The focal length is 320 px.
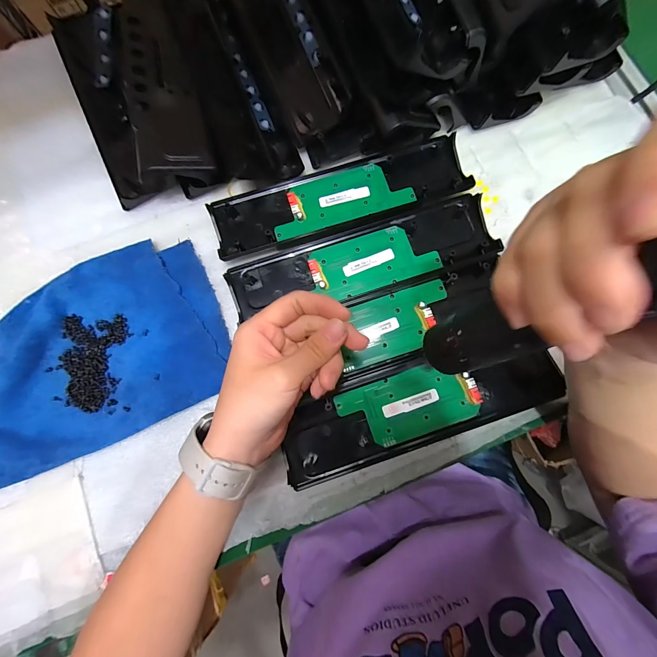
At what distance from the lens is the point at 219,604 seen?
722mm

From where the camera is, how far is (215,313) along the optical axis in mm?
300

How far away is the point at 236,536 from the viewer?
0.27 metres

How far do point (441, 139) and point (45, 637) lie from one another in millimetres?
563

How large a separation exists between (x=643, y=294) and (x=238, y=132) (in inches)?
13.43

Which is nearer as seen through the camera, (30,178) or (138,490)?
(138,490)

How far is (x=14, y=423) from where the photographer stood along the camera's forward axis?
0.29 meters

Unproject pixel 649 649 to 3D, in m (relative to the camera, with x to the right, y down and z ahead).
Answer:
(0.172, 0.172, 0.170)

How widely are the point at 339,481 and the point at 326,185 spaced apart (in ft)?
0.90

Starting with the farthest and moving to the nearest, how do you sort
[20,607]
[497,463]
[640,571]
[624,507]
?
[497,463], [20,607], [624,507], [640,571]

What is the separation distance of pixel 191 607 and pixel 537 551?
257 millimetres

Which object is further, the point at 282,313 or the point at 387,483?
the point at 387,483

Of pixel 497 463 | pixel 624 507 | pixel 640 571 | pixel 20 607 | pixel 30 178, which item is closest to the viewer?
pixel 640 571

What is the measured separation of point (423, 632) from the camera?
0.21 meters

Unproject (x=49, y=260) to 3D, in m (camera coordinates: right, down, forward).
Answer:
(-0.269, -0.066, 0.316)

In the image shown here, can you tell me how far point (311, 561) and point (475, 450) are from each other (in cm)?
24.0

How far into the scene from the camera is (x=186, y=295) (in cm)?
30.2

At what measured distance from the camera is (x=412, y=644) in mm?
210

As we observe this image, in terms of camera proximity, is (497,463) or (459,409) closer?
(459,409)

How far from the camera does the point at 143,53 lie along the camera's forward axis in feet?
1.00

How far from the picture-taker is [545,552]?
240 mm

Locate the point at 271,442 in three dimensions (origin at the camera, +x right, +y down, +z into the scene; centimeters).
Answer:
(-3.9, 7.9, 22.4)

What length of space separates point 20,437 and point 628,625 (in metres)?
0.46
